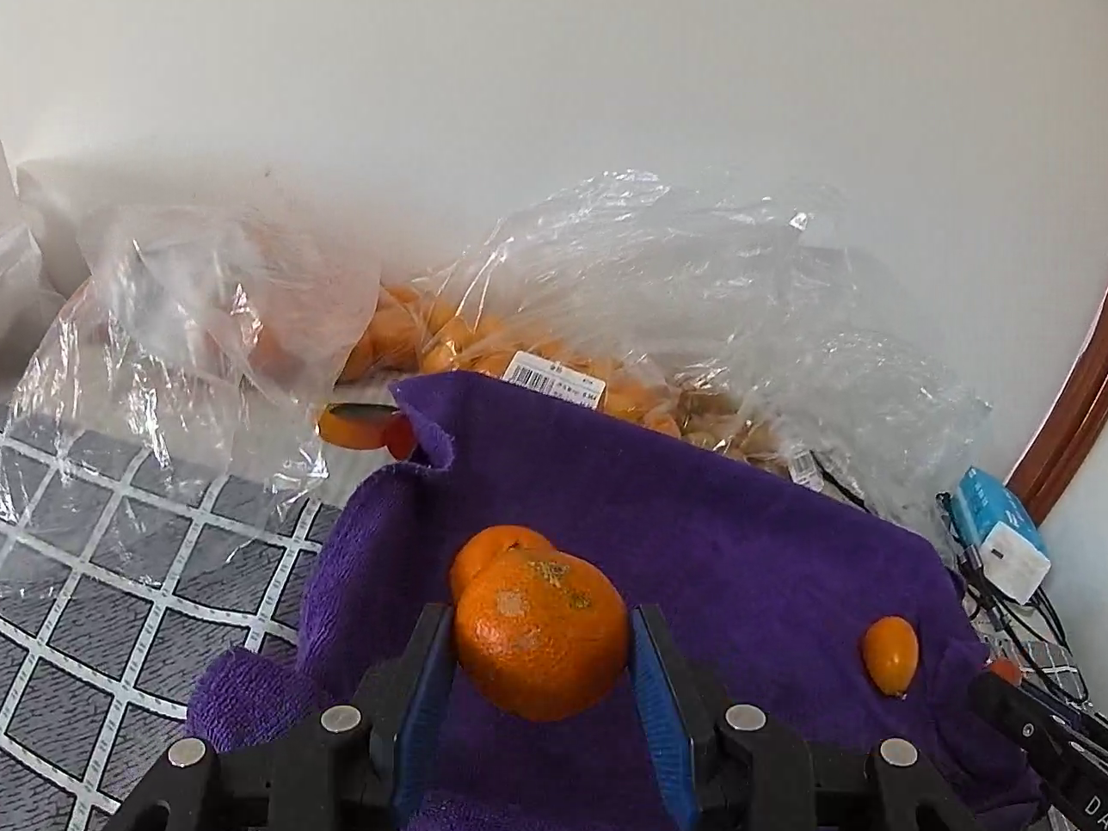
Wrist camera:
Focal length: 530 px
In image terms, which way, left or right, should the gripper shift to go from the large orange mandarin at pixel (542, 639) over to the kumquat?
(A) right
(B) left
(A)

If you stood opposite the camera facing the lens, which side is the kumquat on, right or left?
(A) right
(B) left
(B)

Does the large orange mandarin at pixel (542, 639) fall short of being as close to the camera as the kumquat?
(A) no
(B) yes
(A)

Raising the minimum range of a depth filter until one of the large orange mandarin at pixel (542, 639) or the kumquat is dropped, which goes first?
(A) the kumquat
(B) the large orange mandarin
(B)

